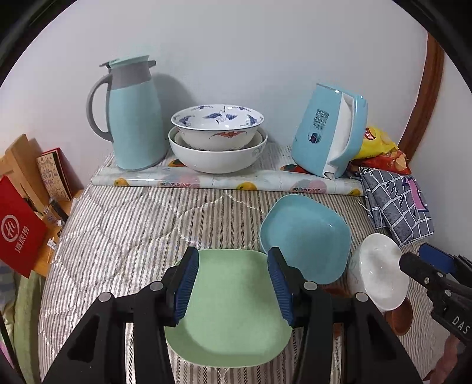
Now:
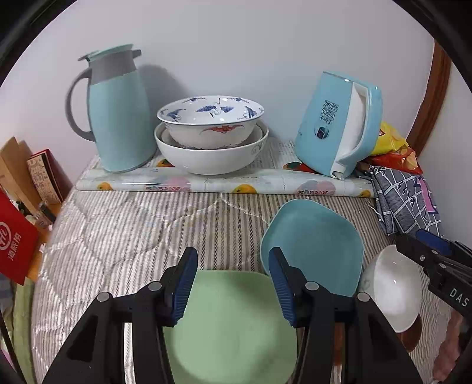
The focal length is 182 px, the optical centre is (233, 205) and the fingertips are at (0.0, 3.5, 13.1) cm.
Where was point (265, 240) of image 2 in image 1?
[264, 229]
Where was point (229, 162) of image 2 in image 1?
[234, 162]
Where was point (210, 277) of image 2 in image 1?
[216, 256]
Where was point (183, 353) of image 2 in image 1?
[193, 326]
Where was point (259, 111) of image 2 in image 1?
[259, 119]
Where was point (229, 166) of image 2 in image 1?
[233, 166]
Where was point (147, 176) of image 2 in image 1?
[160, 174]
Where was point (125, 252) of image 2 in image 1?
[141, 238]
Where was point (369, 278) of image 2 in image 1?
[355, 259]
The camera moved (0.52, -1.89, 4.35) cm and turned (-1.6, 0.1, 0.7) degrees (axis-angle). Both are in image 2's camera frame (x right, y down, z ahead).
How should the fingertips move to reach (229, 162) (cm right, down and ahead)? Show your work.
Same point in image 1: (234, 162)
Lens distortion: small
Corrected for the turn = (234, 162) rotated by (1.6, -0.1, -0.7) degrees = (233, 157)
Parallax in y = 157 − 162 = -5 px, too small to triangulate
Depth by eye ≈ 25.3 cm
Right of the camera = (x − centre x) × depth ÷ focal length = (229 − 233) × 25.3 ÷ 182 = -0.6 cm
Down from the camera = (y − centre y) × depth ÷ focal length = (162 − 205) × 25.3 ÷ 182 = -6.0 cm
Offset = (right, down, depth) − fingertips = (-0.6, -6.0, 25.3) − (0.0, 3.5, 13.1) = (-0.6, -9.5, 12.2) cm
Between the fingers? no
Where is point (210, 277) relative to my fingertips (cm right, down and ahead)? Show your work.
Same point in image 1: (216, 256)
Lens distortion: too large to triangulate
Depth by eye ≈ 18.0 cm
Right of the camera ≈ -2.4 cm
Down from the camera ≈ 7.6 cm
Offset = (right, down, depth) − fingertips = (-2.4, 7.6, 18.0) − (0.0, 3.5, 13.1) = (-2.4, 4.1, 4.9) cm
Between the fingers? no
